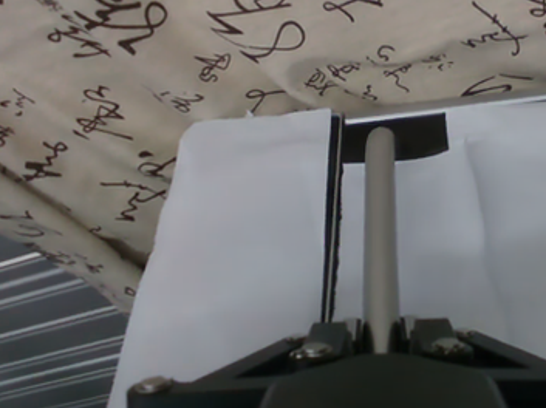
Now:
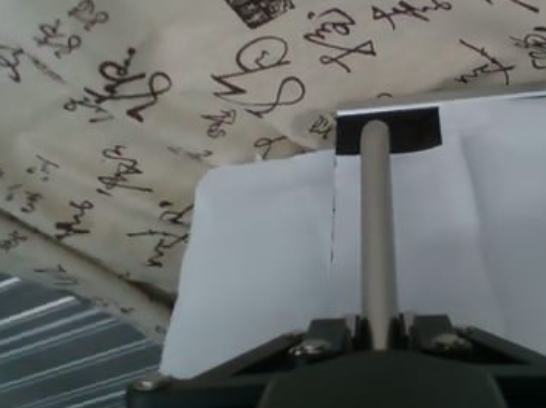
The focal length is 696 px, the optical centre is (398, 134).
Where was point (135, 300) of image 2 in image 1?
[105, 257]
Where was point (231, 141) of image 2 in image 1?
[222, 88]
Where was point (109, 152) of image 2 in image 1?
[90, 92]
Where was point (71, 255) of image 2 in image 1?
[40, 201]
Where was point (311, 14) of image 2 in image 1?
out of view
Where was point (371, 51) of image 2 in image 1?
[378, 2]
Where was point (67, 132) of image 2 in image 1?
[48, 65]
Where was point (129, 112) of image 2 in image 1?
[121, 42]
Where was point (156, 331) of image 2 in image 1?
[125, 293]
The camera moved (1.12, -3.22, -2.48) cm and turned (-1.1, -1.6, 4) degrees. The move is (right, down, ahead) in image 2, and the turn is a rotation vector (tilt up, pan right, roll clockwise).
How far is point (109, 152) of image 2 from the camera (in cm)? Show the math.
Same point in image 1: (90, 92)
Lens distortion: small
Without the rotation = (90, 92) rotated by (1.1, 1.6, -4) degrees = (110, 100)
Disparity in y = 100 - 152 = -52 px
Pixels from centre = 100 - 134 = -34 px
Depth = (focal length * move down - pixels from centre * move ahead) / disparity = (696 * (-3.22) - (-34) * (-2.48)) / (-52) = (-2241.12 - 84.32) / (-52) = -2325.44 / (-52) = 44.7 cm
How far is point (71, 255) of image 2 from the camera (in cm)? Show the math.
Same point in image 1: (40, 201)
Lens distortion: small
Without the rotation = (40, 201) rotated by (1.1, 1.6, -4) degrees = (70, 210)
Disparity in y = 210 - 255 = -45 px
Pixels from centre = 210 - 134 = 76 px
Depth = (focal length * move down - pixels from centre * move ahead) / disparity = (696 * (-3.22) - 76 * (-2.48)) / (-45) = (-2241.12 - (-188.48)) / (-45) = -2052.64 / (-45) = 45.6 cm
